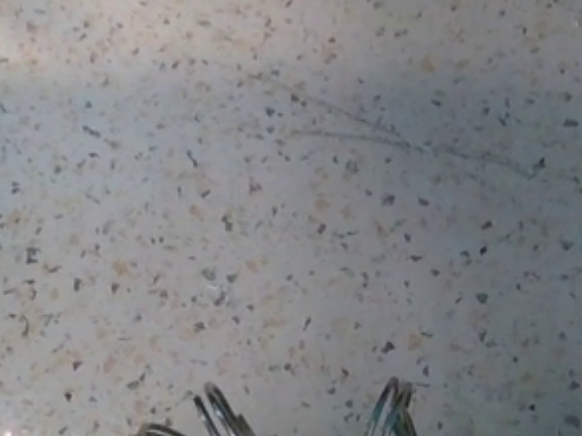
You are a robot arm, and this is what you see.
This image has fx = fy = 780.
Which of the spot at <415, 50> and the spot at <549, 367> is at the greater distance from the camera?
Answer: spot at <415, 50>
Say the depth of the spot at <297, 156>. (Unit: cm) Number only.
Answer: 22.2
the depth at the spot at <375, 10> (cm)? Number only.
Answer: 24.3
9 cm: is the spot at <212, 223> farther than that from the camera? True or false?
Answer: True
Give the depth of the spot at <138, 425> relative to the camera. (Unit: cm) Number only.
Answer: 19.1
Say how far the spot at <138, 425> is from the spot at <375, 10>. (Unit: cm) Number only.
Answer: 14.1
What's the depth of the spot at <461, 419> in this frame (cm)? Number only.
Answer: 18.4
